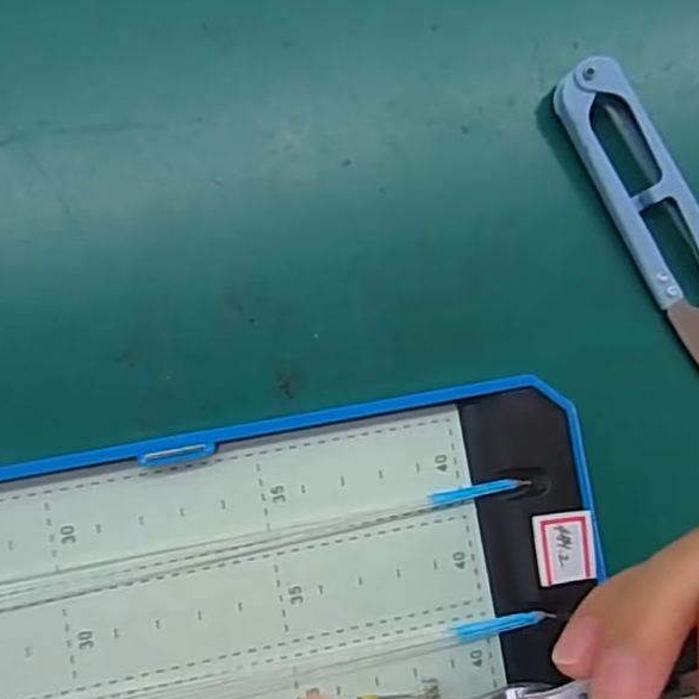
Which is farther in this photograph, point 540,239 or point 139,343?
point 540,239

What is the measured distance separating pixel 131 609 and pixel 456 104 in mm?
158

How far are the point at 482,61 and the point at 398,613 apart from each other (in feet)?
0.50

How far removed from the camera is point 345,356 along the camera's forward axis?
0.19 m

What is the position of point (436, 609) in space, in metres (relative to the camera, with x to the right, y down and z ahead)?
(0.022, 0.067, 0.187)

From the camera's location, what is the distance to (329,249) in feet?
0.64

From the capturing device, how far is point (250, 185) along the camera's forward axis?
194 mm

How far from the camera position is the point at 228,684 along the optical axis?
0.574 ft

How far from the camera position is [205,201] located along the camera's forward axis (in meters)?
0.19

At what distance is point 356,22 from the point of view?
20.4 centimetres

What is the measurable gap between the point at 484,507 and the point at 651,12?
5.97 inches

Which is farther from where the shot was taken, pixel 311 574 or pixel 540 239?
pixel 540 239

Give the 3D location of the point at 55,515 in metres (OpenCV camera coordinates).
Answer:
(-0.071, 0.040, 0.171)

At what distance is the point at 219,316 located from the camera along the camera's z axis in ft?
0.62

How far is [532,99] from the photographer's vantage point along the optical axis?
8.35 inches

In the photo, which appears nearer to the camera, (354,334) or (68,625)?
(68,625)

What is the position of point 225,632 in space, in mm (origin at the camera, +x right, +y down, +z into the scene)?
(-31, 70, 177)

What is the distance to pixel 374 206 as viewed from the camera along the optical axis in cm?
20.0

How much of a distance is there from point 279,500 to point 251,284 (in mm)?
56

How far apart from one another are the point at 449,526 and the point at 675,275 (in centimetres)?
9.6
